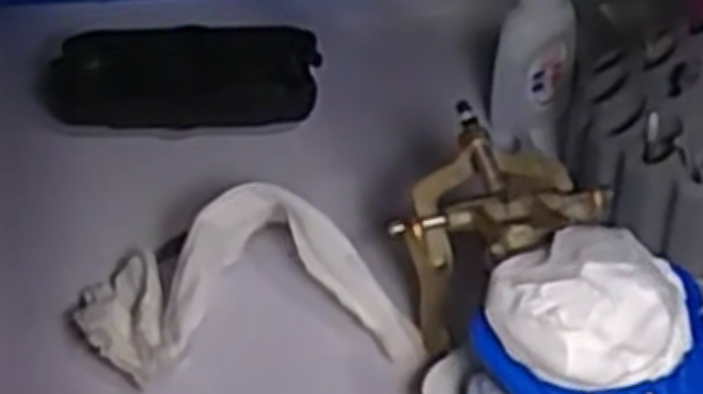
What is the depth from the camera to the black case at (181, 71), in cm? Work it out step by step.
Edge pixels: (42, 74), (321, 63)
Physical span parallel to the image plane ≈ 12.3 cm
Span in pixels = √((321 − 42)² + (74 − 63)²) = 279 px
Focal length ≈ 1190 px
Distance from the camera = focal length × physical span ÷ span in pixels = 1190 × 12.3 ÷ 279 = 52.5 cm
